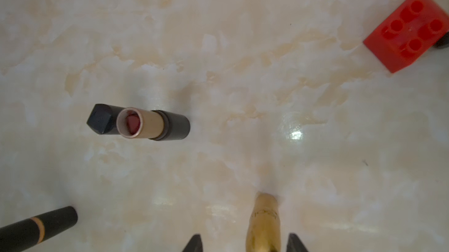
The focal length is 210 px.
**The capped gold bullet-shaped lipstick at <263, 235>: still ahead of the fingertips after they advance 0.02 meters in the direction they face?
[A] No
[B] Yes**
A

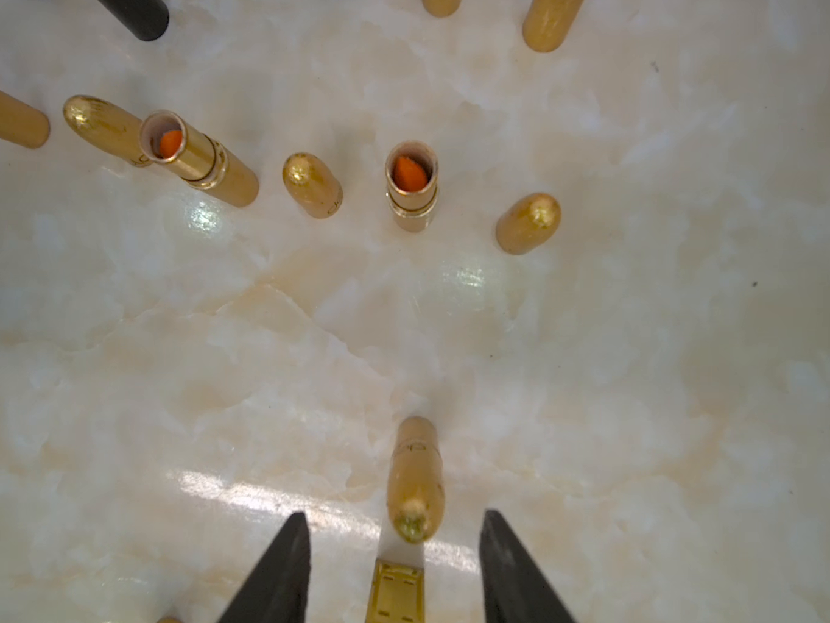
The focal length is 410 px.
**The uncapped lipsticks at <410, 184>: still ahead of the fingertips after they advance 0.03 meters in the direction they face?
[A] No
[B] Yes**
B

